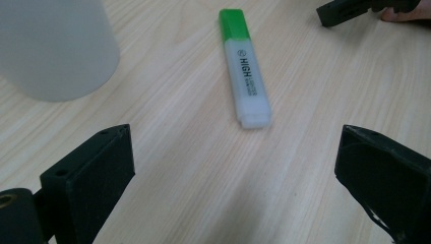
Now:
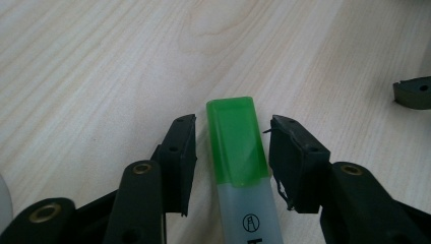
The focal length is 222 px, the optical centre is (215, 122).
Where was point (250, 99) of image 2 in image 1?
[241, 10]
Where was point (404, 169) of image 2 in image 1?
[325, 52]
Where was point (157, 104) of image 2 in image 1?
[191, 16]
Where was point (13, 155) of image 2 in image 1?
[118, 30]
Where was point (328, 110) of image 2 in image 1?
[284, 26]
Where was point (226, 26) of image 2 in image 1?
out of view
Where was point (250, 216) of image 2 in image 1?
[241, 50]
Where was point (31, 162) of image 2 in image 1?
[127, 33]
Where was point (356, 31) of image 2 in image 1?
out of view
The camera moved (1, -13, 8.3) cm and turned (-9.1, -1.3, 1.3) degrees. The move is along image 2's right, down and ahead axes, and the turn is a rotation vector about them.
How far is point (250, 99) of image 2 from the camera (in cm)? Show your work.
Same point in image 1: (241, 10)
Lens distortion: small
Corrected for the turn = (241, 10) rotated by (9.1, 1.3, -1.3) degrees = (246, -40)
Shift in y = -40 - 99 = -139 px
Pixels from centre = -40 - 122 = -162 px
Depth = (focal length · move down - pixels from centre · move ahead) / shift = (222 · (-13) - (-162) · 8.3) / (-139) = (-2886 - (-1344.6)) / (-139) = -1541.4 / (-139) = 11.1 cm
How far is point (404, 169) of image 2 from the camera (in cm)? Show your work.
Same point in image 1: (325, 52)
Lens distortion: small
Corrected for the turn = (325, 52) rotated by (9.1, 1.3, -1.3) degrees = (337, 7)
Shift in y = 7 - 169 = -162 px
Pixels from centre = 7 - 122 = -115 px
Depth = (focal length · move down - pixels from centre · move ahead) / shift = (222 · (-13) - (-115) · 8.3) / (-162) = (-2886 - (-954.5)) / (-162) = -1931.5 / (-162) = 11.9 cm
